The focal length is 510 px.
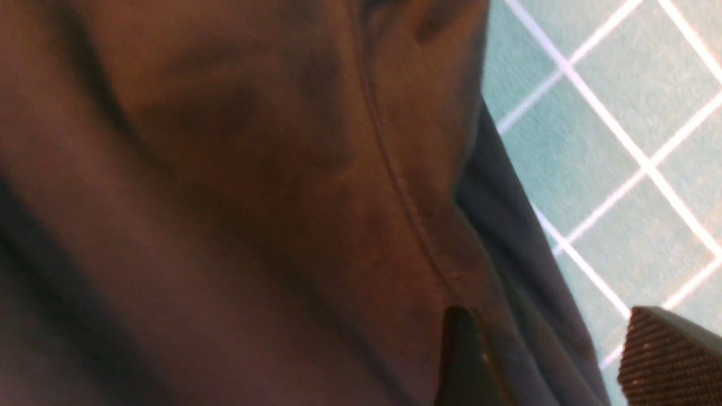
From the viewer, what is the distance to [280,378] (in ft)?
0.558

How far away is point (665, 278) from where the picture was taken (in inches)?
7.02

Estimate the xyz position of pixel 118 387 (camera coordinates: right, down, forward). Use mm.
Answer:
(-81, 56, 166)

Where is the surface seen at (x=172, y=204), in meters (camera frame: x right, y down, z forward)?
(-0.062, -0.003, 0.160)

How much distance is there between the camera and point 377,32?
0.155m

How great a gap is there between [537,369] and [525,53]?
4.10 inches

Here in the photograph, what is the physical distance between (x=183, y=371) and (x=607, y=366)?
145 mm

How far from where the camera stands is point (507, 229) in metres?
0.169

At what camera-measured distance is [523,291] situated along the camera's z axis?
0.172 meters

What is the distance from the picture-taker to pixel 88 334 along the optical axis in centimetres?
16.2

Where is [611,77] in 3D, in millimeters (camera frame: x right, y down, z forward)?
(78, -44, 167)

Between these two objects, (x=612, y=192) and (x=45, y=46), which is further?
(x=612, y=192)

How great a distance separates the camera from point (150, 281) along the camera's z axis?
162 millimetres

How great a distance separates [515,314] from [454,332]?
0.081 meters

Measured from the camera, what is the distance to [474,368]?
8.6 centimetres

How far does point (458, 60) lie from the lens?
15.4 cm

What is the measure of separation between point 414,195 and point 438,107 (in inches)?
1.09

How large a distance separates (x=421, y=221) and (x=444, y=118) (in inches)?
1.29

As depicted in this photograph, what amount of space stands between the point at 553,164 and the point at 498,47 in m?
0.042
